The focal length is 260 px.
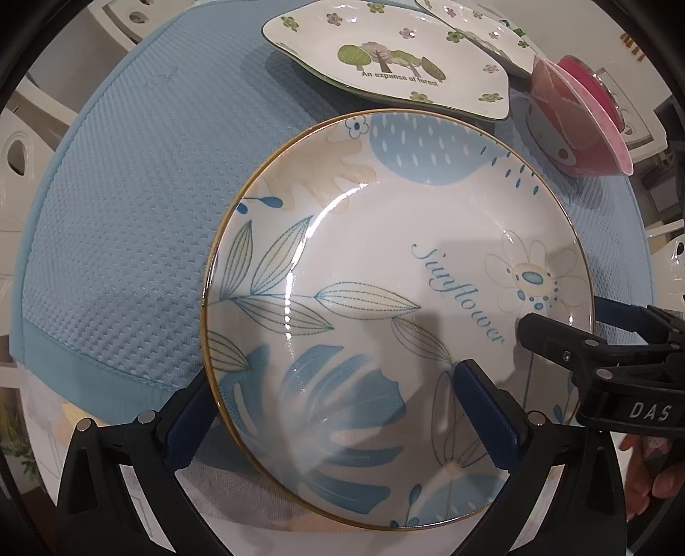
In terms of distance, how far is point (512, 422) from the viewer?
0.06 metres

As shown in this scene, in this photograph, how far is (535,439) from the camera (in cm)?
5.1

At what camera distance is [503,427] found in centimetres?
6.3
